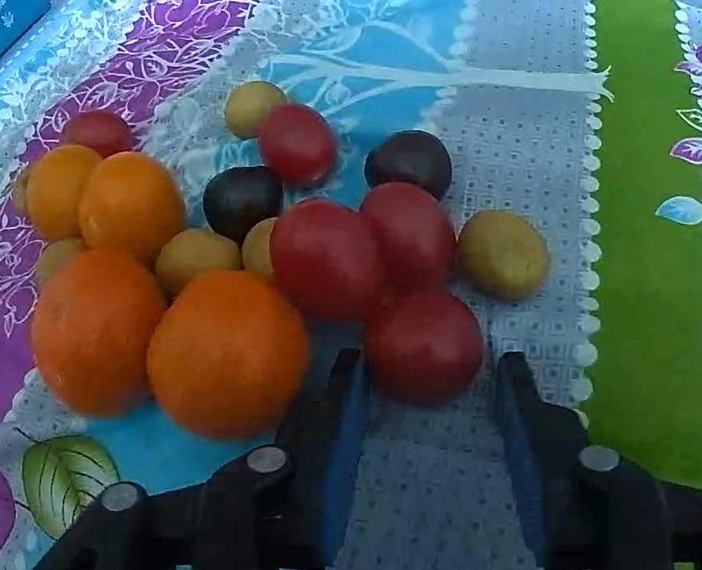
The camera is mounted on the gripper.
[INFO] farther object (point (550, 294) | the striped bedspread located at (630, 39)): The striped bedspread located at (630, 39).
